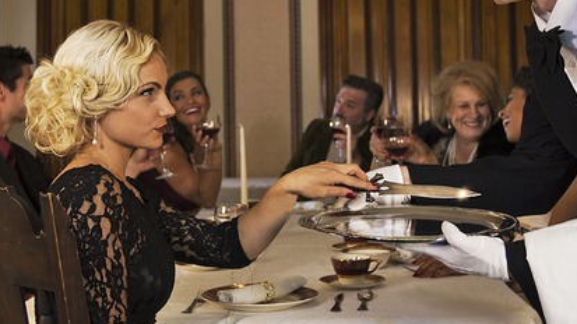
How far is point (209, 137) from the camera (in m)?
2.992
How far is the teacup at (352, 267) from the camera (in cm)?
181.5
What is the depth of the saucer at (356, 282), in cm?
184.0
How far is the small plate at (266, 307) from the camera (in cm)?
167.9
